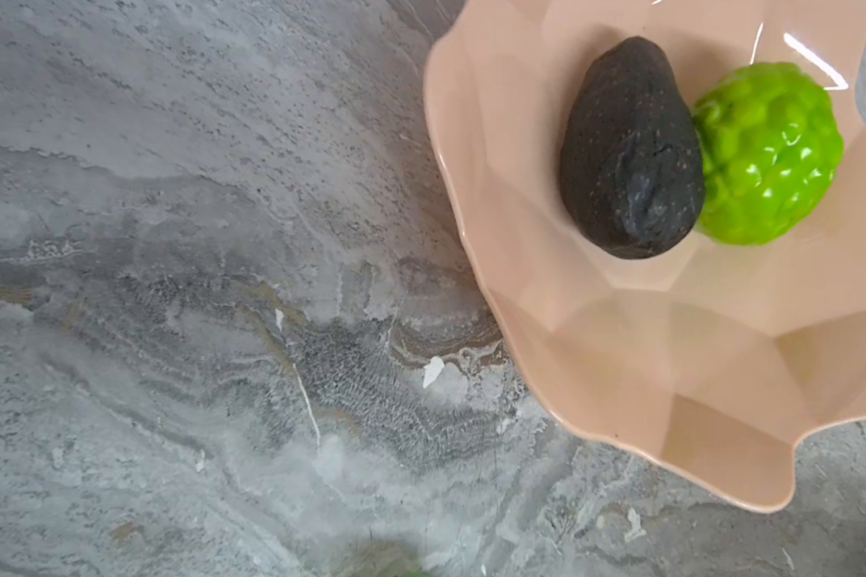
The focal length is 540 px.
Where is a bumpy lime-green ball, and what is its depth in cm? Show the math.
Location: (770, 139)
Opposite edges: (703, 156), (843, 148)
Span in the image = sqrt((843 - 703)**2 + (156 - 148)**2) = 140 px
Real span ~ 5.8 cm
Distance from the camera = focal length * real span / span in the image = 540 * 5.8 / 140 = 22.4 cm
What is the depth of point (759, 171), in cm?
21.6
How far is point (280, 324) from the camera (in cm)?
20.0
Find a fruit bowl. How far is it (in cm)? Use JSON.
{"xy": [695, 354], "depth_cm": 25.4}
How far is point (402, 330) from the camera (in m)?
0.219
